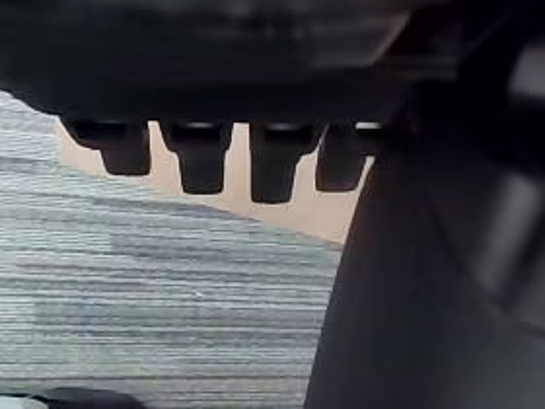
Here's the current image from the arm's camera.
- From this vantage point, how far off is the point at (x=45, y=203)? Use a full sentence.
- The range from the camera to the point at (x=45, y=203) is 59.8 cm.
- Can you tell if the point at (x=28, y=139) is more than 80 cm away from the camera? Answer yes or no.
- no
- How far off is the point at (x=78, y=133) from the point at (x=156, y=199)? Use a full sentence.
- The distance from the point at (x=156, y=199) to the point at (x=78, y=133) is 52.6 cm.
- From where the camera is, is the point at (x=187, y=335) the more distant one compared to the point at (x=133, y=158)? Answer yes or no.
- yes
